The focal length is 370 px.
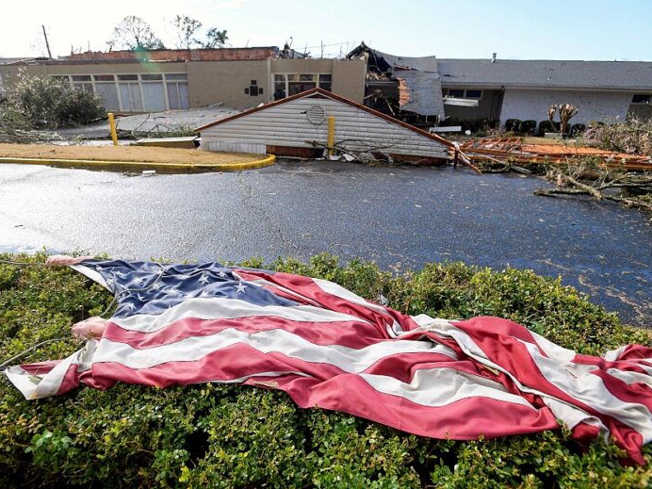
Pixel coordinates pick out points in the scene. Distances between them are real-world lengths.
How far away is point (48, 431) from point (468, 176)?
1089 cm

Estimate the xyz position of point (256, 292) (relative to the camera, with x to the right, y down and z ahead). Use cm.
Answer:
(-65, 45, 350)

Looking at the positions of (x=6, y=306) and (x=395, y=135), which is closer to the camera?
(x=6, y=306)

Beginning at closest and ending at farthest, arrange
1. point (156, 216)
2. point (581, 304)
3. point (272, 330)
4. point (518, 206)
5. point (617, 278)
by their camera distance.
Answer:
1. point (272, 330)
2. point (581, 304)
3. point (617, 278)
4. point (156, 216)
5. point (518, 206)

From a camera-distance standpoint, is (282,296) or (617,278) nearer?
(282,296)

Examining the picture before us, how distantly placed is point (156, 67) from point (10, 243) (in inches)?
991

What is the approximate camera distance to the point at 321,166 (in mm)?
11700

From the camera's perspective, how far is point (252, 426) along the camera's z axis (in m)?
2.14

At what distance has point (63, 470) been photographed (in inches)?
81.6

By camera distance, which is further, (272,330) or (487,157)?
(487,157)

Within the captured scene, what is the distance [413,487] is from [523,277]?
2.76 meters

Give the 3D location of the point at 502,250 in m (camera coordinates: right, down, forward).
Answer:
(2.72, 0.09, 5.68)

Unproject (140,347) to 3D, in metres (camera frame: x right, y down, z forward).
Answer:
(-1.40, 0.78, 2.84)

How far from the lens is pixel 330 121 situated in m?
12.0

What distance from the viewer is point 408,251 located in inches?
218

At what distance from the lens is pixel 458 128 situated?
817 inches

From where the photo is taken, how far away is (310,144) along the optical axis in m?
12.5

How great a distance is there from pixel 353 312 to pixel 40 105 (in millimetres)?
24773

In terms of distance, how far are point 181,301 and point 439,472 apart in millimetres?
2520

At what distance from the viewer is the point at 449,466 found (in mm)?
2120

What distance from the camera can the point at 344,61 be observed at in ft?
74.4

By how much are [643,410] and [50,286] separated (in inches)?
188

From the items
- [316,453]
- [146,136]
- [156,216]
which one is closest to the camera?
[316,453]
